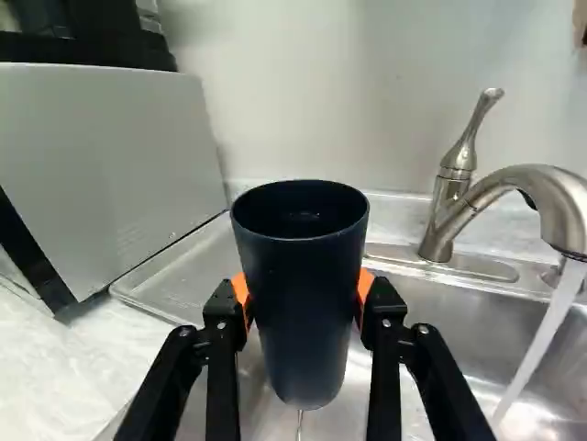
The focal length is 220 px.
Of point [397, 74] and point [91, 257], the one farther from the camera is point [397, 74].
In camera coordinates, the sink @ [459, 339] has a depth of 31.1 cm.
Of point [105, 402] and point [522, 332], the camera is closer to point [105, 402].
